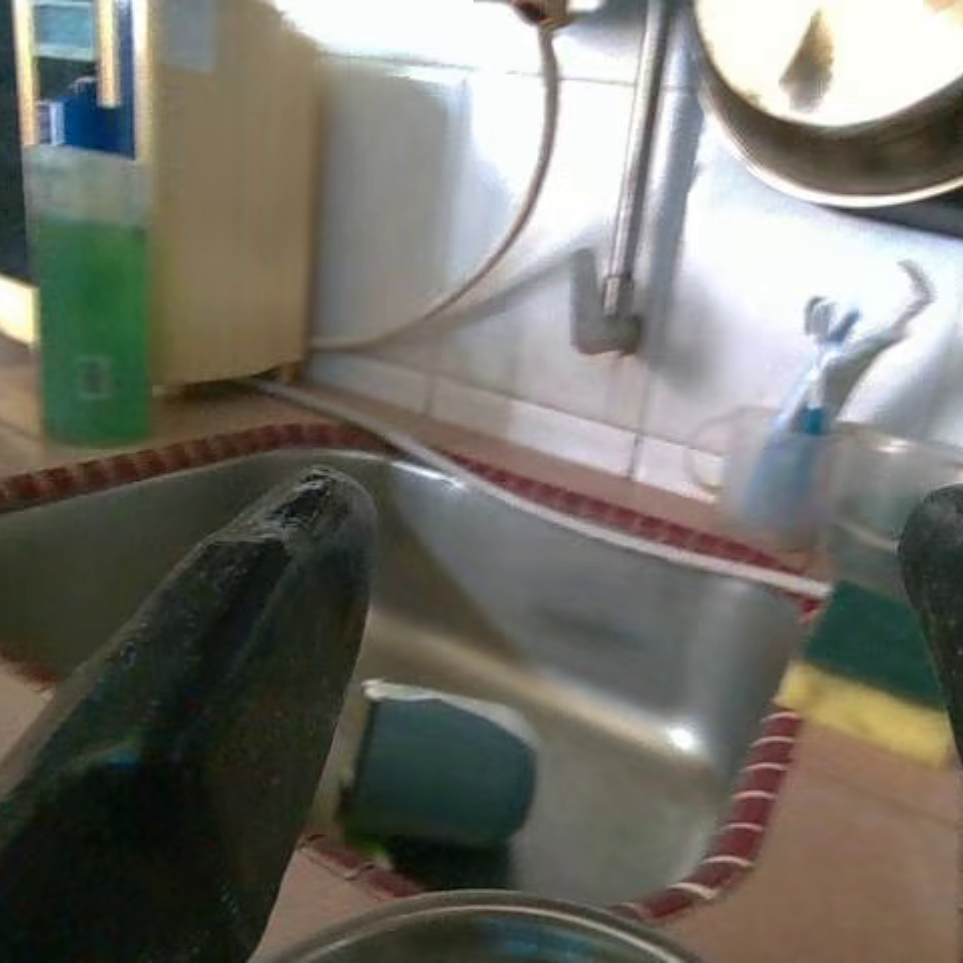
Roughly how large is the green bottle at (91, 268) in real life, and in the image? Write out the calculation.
Physical span ≈ 16.7 cm
Opposite edges: (87, 151), (97, 444)
Span in pixels = √((97 − 87)² + (444 − 151)²) = 293 px
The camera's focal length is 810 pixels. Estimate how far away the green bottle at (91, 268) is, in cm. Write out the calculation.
Depth = focal length × physical span / span in pixels = 810 × 16.7 / 293 = 46.2 cm
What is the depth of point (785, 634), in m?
0.443
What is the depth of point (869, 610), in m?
0.381
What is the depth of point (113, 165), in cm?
45.1
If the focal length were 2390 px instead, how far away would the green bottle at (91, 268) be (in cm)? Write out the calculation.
Depth = focal length × physical span / span in pixels = 2390 × 16.7 / 293 = 136.2 cm
